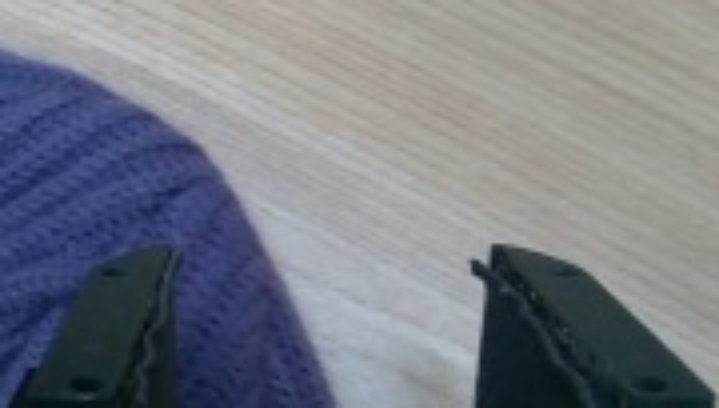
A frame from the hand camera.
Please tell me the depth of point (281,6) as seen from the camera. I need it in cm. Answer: ~16.0cm
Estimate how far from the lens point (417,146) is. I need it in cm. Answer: ~15.1cm
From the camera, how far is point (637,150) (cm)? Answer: ~15.2cm
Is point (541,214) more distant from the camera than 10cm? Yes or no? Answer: yes
